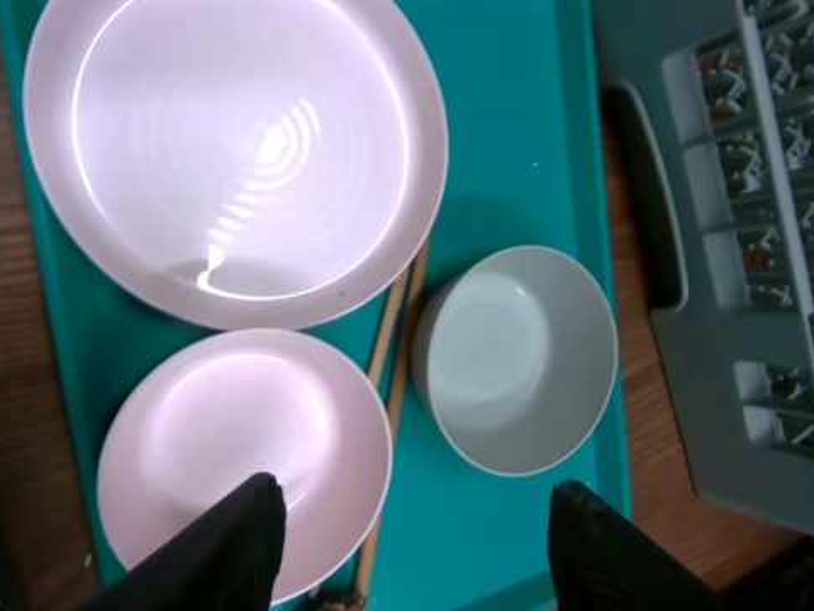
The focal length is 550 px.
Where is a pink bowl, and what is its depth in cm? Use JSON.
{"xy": [241, 450], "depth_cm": 26.6}
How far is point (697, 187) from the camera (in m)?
0.324
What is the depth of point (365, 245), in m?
0.288
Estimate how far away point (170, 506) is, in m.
0.249
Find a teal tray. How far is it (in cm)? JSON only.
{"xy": [519, 153], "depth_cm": 33.2}
